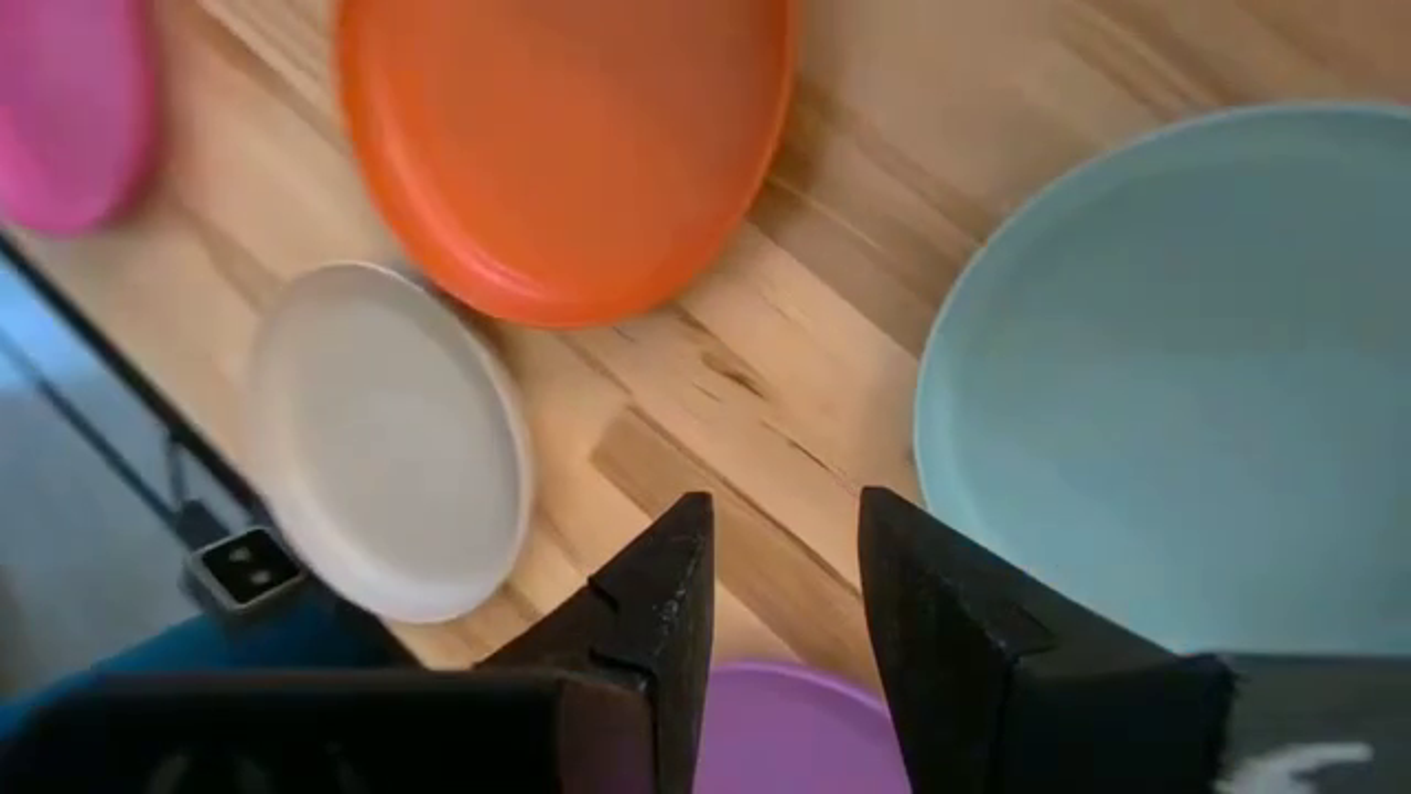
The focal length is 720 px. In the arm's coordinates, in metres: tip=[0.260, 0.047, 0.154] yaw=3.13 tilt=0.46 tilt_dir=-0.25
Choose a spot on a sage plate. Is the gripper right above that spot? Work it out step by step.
Sage plate: at (1191, 376)
Going straight down, the gripper lands at: (944, 352)
Error right in the image ≈ 0.075 m
Error up in the image ≈ -0.005 m
Image right, in the arm's axes = (cos(yaw), sin(yaw)) = (cos(3.13), sin(3.13)) = (-1.000, 0.012)
Image up, in the arm's axes = (-sin(yaw), cos(yaw)) = (-0.012, -1.000)
Move = error right × image right + error up × image up = 0.075 × (-1.000, 0.012) + (-0.005) × (-0.012, -1.000) = (-0.075, 0.006) m
Goal = tip + move = (0.260, 0.047) + (-0.075, 0.006) = (0.185, 0.053) m
Distance to move = √((-0.075)² + 0.006²) = 0.075 m
Lined up (within 0.02 m)? 0.075 ≥ 0.02, so no
